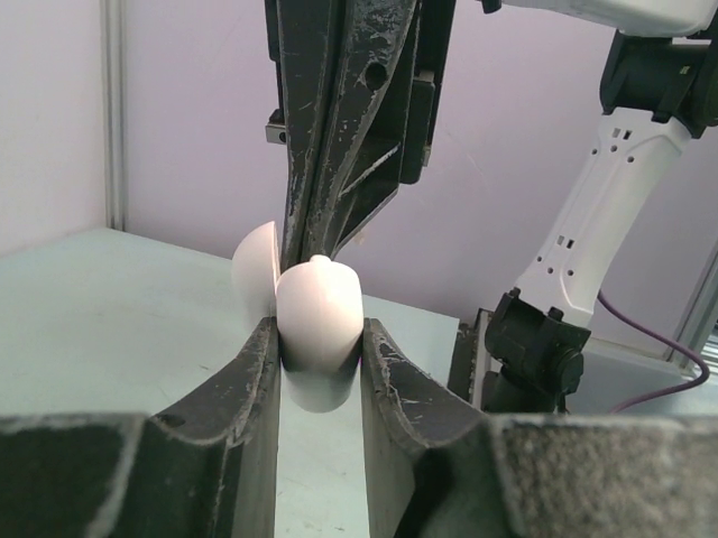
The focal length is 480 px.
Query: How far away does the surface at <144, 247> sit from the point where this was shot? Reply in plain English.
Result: Around 862 mm.
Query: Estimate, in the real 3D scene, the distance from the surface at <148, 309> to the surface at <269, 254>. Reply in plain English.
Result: It comes to 582 mm.
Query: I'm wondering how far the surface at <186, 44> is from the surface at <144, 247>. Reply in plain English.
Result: Best guess: 365 mm.
